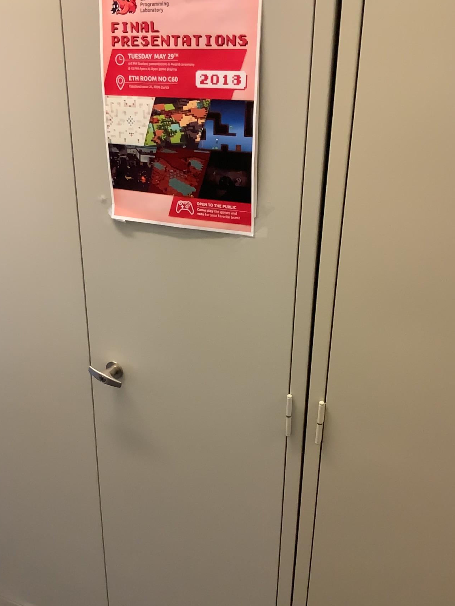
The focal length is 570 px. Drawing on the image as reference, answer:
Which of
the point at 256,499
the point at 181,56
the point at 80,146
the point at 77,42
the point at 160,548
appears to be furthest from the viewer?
the point at 160,548

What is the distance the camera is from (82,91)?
3.46 ft

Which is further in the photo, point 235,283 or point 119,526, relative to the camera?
point 119,526

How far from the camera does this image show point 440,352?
0.94 metres

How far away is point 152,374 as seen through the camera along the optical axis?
4.01ft

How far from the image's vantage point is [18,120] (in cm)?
114

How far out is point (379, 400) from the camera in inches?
40.2

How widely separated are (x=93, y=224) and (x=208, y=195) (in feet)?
0.90

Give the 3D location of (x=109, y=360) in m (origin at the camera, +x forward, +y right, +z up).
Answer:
(1.25, -0.26, -0.13)

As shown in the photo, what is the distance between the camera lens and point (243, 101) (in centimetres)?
93

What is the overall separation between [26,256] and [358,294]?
2.40 feet

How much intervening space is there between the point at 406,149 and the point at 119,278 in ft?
2.00

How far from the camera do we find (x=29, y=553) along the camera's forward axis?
1.65 meters

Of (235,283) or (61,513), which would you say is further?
(61,513)

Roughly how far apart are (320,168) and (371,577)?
32.3 inches

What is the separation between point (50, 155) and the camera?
1.14 metres

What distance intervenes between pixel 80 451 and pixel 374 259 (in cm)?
88

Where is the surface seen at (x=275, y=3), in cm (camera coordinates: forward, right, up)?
(87, 7, 46)

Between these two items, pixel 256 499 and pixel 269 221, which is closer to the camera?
pixel 269 221

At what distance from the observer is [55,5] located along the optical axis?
1020 mm

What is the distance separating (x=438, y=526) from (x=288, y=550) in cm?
33

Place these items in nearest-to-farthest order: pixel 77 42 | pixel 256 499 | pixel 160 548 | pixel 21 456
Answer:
pixel 77 42, pixel 256 499, pixel 160 548, pixel 21 456

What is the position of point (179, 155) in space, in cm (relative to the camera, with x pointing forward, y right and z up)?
(101, -9, 26)
